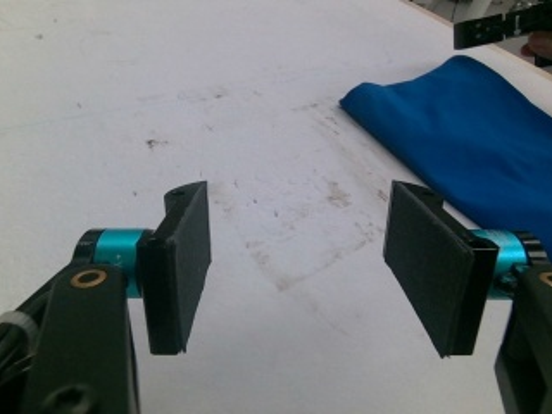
[request] distance from camera to the spot at pixel x=490, y=106?
[1] 2731 mm
[2] 688 mm
[3] 345 mm
[4] 1371 mm
[reply] [3]
[request] What's the distance from my viewpoint to the spot at pixel x=54, y=183?
[1] 184 mm
[2] 94 mm
[3] 709 mm
[4] 361 mm
[reply] [1]
[request] How far is the spot at pixel x=433, y=357 from me, looking through this camera?
[1] 166 mm
[2] 107 mm
[reply] [1]
[request] Estimate how far from the lens the spot at pixel x=471, y=364 is.
[1] 368 mm
[2] 169 mm
[reply] [2]
[request] Estimate the distance between the camera and the spot at pixel x=328, y=137.
[1] 276 mm
[2] 445 mm
[3] 719 mm
[reply] [1]
[request] Find the real distance, not the image one, between the spot at pixel x=525, y=26 and the spot at pixel x=54, y=183.
[1] 390 mm
[2] 843 mm
[3] 573 mm
[reply] [1]
[request] Check: the spot at pixel x=525, y=26 nearer than 200 mm to camera?
[1] No
[2] Yes
[reply] [1]
